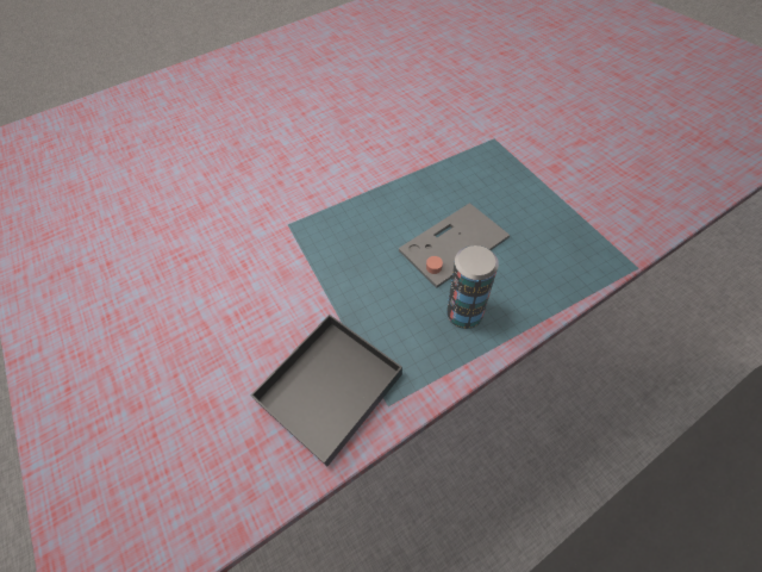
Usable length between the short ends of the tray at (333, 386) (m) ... 0.148
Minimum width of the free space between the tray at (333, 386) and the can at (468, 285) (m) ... 0.105
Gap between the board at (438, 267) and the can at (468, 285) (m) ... 0.034
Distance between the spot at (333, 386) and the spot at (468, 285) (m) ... 0.227
